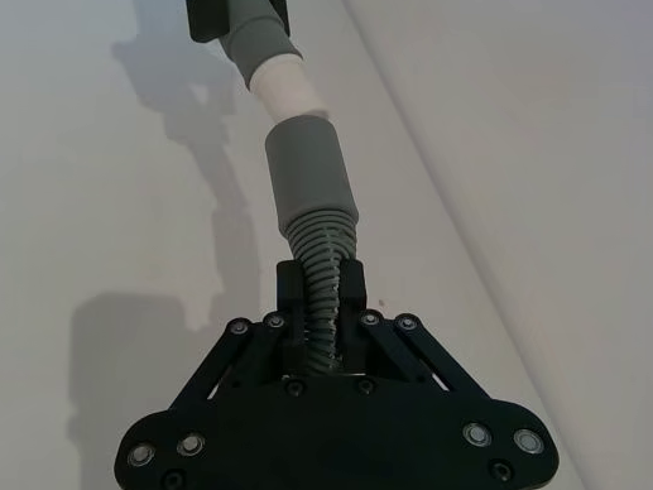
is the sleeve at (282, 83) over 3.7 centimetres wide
No.
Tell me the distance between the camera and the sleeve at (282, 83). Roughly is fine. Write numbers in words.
Nineteen centimetres.
